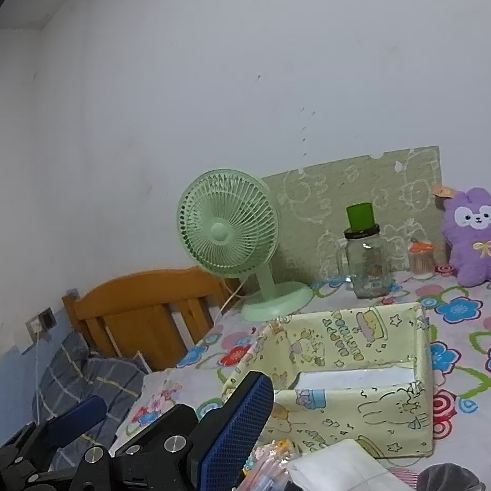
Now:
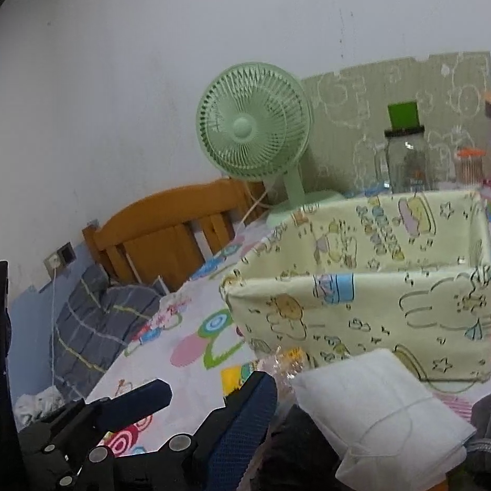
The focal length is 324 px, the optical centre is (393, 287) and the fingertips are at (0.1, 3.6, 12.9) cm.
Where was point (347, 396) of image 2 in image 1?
[326, 474]
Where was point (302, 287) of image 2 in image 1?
[287, 398]
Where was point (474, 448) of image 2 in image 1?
out of view
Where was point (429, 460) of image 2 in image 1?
out of view
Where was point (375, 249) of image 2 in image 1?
[339, 352]
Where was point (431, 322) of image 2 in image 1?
[382, 420]
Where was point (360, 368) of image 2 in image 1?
[333, 455]
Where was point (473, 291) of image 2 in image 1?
[409, 399]
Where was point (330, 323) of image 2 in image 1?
[309, 421]
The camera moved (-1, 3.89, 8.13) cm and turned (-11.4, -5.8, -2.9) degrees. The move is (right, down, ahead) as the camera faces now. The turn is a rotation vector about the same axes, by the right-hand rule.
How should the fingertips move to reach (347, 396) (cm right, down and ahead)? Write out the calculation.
Match in image 1: (326, 474)
Lens distortion: too large to triangulate
Depth: about 15.8 cm
Right of the camera: about -2.4 cm
Down from the camera: about 5.6 cm
Offset = (right, down, depth) - fingertips = (-2.4, 5.6, 15.8) - (0.1, 3.6, 12.9) = (-2.5, 2.0, 2.9) cm
Is that point where the fingertips would close? no
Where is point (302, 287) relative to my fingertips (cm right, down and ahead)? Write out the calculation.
Match in image 1: (287, 398)
Lens distortion: too large to triangulate
Depth: about 20.2 cm
Right of the camera = (x - centre x) * depth / focal length = (302 - 393) * 20.2 / 324 = -5.7 cm
Down from the camera = (y - centre y) * depth / focal length = (287 - 287) * 20.2 / 324 = 0.0 cm
Offset = (right, down, depth) - fingertips = (-5.7, 0.0, 20.2) - (0.1, 3.6, 12.9) = (-5.8, -3.6, 7.3) cm
Is that point where the fingertips would close? no
